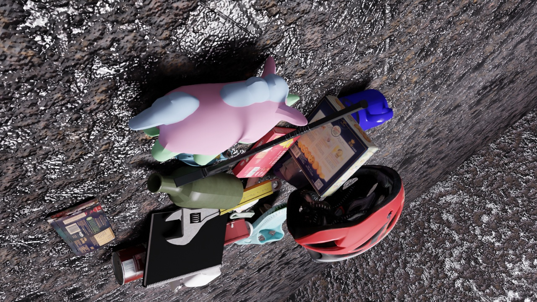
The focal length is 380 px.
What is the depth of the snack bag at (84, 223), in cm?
64.3
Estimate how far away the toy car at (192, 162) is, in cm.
62.9
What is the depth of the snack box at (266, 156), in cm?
78.0
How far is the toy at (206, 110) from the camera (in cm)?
51.8
